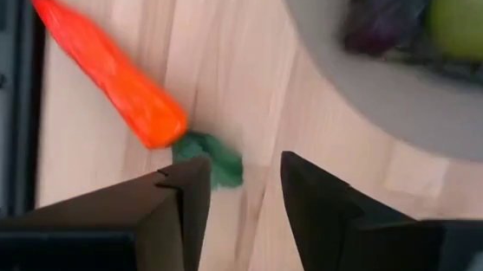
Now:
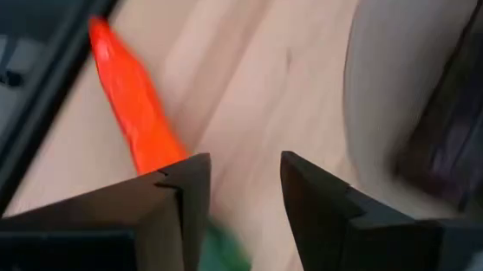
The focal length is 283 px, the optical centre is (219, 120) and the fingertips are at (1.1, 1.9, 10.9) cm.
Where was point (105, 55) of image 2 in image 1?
[56, 23]
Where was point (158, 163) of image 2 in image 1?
[134, 100]
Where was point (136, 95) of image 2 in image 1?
[95, 50]
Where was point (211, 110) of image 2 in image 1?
[167, 38]
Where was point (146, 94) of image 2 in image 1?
[104, 48]
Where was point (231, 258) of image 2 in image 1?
[221, 155]
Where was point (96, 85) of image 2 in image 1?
[61, 53]
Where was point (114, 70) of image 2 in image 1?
[68, 34]
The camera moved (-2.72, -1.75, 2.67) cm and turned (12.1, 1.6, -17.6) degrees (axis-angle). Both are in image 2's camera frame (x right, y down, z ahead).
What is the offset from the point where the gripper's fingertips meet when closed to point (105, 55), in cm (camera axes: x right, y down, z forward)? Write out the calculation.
Match in image 1: (56, 23)
Lens distortion: small
Corrected for the turn = (56, 23) rotated by (-12.1, -1.6, 17.6) degrees = (83, 42)
Disparity in x = 83 - 105 = -22 px
Pixels from centre = 83 - 219 = -136 px
Depth = (focal length × move right - pixels from centre × move ahead) / disparity = (283 × (-2.72) - (-136) × 2.67) / (-22) = (-769.76 - (-363.12)) / (-22) = -406.64 / (-22) = 18.5 cm
Right of the camera = (x - centre x) × depth / focal length = (105 - 219) × 18.5 / 283 = -7.5 cm
Down from the camera = (y - centre y) × depth / focal length = (55 - 120) × 18.5 / 283 = -4.2 cm
From the fingertips = (right, down, depth) - fingertips = (-7.5, -4.2, 18.5) - (1.1, 1.9, 10.9) = (-8.6, -6.1, 7.6) cm
Is that point where the fingertips would close? no
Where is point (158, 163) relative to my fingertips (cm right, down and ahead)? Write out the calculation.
Match in image 1: (134, 100)
Lens distortion: small
Corrected for the turn = (134, 100) rotated by (-12.1, -1.6, 17.6) degrees = (127, 133)
Disparity in x = 127 - 158 = -31 px
Pixels from centre = 127 - 219 = -92 px
Depth = (focal length × move right - pixels from centre × move ahead) / disparity = (283 × (-2.72) - (-92) × 2.67) / (-31) = (-769.76 - (-245.64)) / (-31) = -524.12 / (-31) = 16.9 cm
Right of the camera = (x - centre x) × depth / focal length = (158 - 219) × 16.9 / 283 = -3.6 cm
Down from the camera = (y - centre y) × depth / focal length = (163 - 120) × 16.9 / 283 = 2.6 cm
From the fingertips = (right, down, depth) - fingertips = (-3.6, 2.6, 16.9) - (1.1, 1.9, 10.9) = (-4.7, 0.7, 6.0) cm
Is that point where the fingertips would close? no
